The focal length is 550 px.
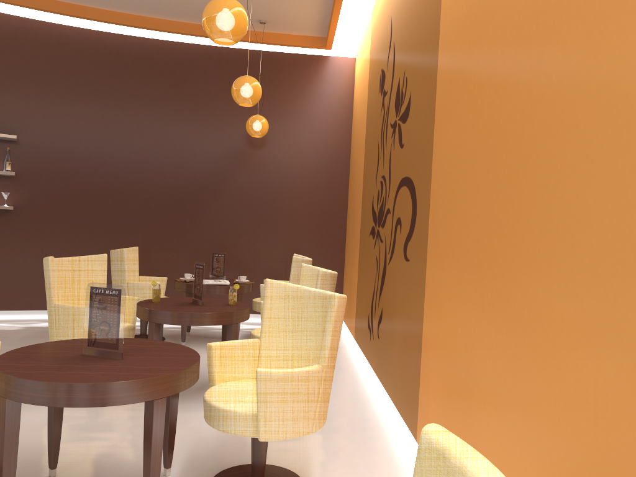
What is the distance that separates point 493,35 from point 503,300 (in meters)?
1.12

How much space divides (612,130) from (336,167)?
21.2ft

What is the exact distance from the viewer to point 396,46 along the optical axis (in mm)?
4609

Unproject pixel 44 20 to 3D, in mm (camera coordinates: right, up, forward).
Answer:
(-3580, 2857, 7207)

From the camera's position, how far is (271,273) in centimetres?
777

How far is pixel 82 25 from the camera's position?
7.33 metres

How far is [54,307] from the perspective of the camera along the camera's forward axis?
4.04 metres

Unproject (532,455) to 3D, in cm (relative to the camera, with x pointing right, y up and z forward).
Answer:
(68, -69, 176)

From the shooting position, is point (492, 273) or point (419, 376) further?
point (419, 376)

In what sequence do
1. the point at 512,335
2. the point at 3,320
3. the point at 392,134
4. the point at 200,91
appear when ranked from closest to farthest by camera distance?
the point at 512,335 → the point at 392,134 → the point at 3,320 → the point at 200,91

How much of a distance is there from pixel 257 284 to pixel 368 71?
3272 millimetres

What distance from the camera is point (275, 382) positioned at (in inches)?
96.4

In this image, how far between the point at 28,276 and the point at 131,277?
5.57 feet

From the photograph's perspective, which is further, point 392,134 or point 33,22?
point 33,22

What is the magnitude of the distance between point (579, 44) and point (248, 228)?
20.9 feet

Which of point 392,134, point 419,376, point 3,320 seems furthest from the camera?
point 3,320

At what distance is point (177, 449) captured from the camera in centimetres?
318

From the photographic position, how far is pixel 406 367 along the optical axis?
3601mm

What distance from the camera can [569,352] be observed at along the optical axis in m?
1.57

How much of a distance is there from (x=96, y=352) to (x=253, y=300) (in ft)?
13.0

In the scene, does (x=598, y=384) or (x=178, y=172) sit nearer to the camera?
(x=598, y=384)

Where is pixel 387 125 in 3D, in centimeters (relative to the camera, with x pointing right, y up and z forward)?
(61, 99, 483)

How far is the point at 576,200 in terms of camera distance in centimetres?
157
